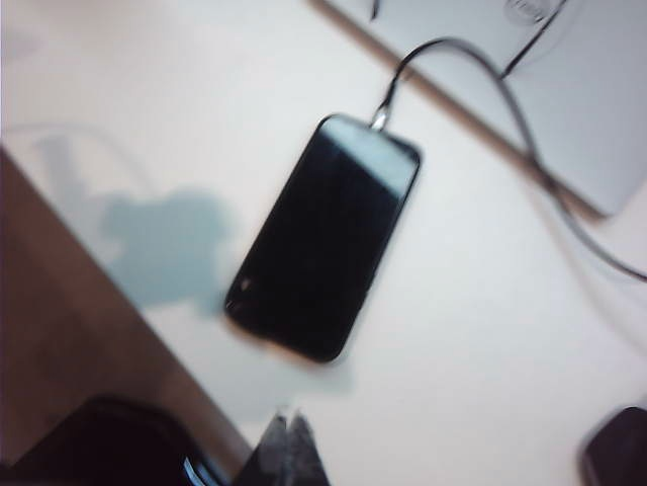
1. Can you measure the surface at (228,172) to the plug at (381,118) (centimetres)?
~11.9 centimetres
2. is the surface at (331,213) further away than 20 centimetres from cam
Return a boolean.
True
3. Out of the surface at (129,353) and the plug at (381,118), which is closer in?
The plug at (381,118)
